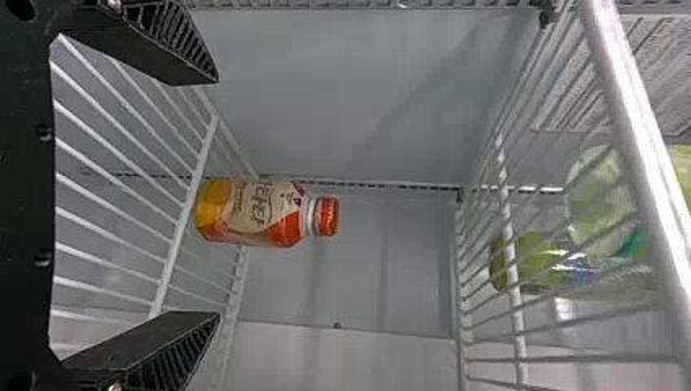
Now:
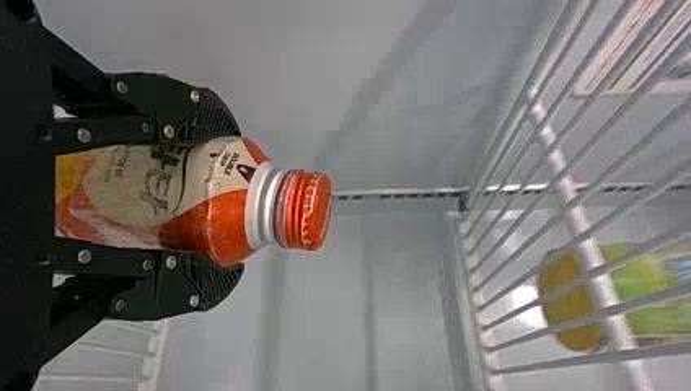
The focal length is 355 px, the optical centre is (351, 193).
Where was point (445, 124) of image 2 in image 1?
[443, 143]
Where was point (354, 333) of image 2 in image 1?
[372, 283]
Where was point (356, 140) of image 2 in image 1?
[381, 150]
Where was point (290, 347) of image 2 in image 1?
[328, 289]
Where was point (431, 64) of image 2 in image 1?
[430, 109]
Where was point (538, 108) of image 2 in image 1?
[499, 140]
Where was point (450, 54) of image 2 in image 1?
[443, 105]
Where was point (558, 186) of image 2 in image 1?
[500, 193]
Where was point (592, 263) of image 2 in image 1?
[508, 239]
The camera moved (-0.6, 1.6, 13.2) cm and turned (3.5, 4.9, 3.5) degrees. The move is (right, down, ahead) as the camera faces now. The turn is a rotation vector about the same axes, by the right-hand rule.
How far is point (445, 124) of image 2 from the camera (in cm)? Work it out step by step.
Match in image 1: (443, 143)
Lens distortion: small
With the camera's turn undone = (443, 143) rotated by (-3.5, -4.9, -3.5) degrees = (408, 161)
Shift in x = 408 - 445 = -37 px
Pixels from centre = 408 - 351 = 57 px
Depth = (focal length · move right - pixels from centre · move ahead) / shift = (355 · (-0.6) - 57 · 13.2) / (-37) = (-213 - 752.4) / (-37) = -965.4 / (-37) = 26.1 cm
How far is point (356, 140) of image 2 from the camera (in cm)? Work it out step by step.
Match in image 1: (381, 150)
Lens distortion: small
With the camera's turn undone = (381, 150) rotated by (-3.5, -4.9, -3.5) degrees = (349, 171)
Shift in y = 171 - 140 = 31 px
Pixels from centre = 171 - 193 = -22 px
Depth = (focal length · move down - pixels from centre · move ahead) / shift = (355 · 1.6 - (-22) · 13.2) / 31 = (568 - (-290.4)) / 31 = 858.4 / 31 = 27.7 cm
